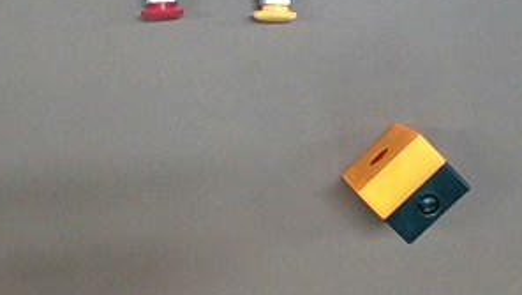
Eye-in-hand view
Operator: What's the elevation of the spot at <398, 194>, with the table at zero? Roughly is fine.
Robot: 8 cm.
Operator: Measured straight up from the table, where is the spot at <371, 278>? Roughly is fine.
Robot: 0 cm.
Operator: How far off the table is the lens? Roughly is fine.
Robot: 63 cm.
